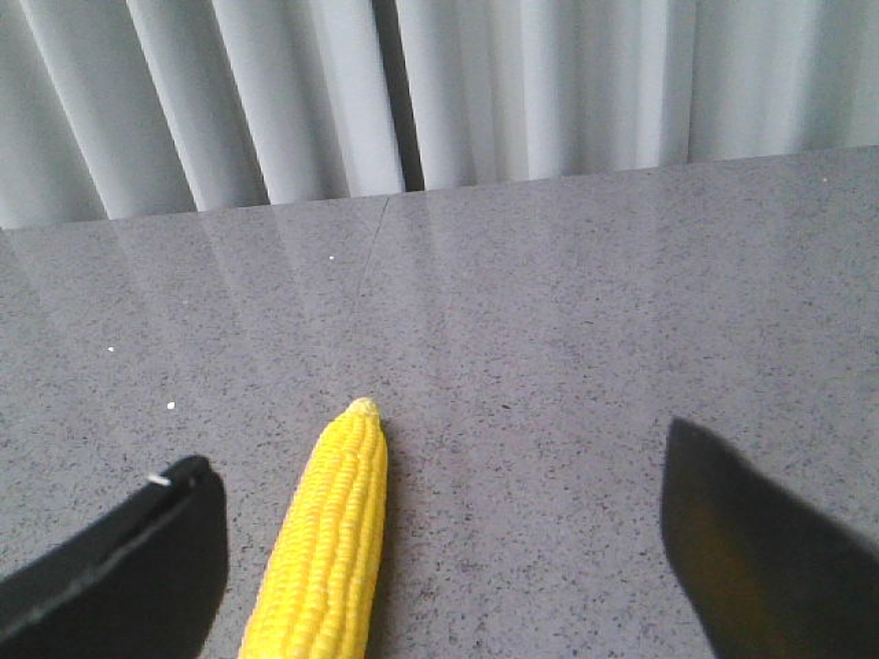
Relative to my fingertips, how far to the side is the corn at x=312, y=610? (in meters)

Left by 0.052 m

What is the projected distance from the fingertips to the corn along the approach direction? (in meters)

0.113 m

